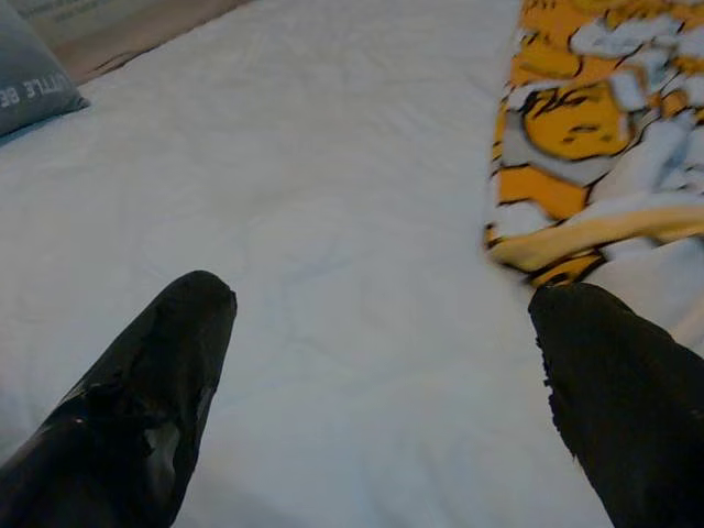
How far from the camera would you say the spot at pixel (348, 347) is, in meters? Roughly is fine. 0.33 m
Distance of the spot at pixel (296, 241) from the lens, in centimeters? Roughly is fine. 42 cm
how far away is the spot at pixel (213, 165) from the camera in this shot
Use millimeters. 533 mm
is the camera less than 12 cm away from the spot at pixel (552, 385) yep
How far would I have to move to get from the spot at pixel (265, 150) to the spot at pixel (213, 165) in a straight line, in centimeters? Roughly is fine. 7 cm
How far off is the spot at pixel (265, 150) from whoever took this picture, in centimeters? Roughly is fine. 55 cm
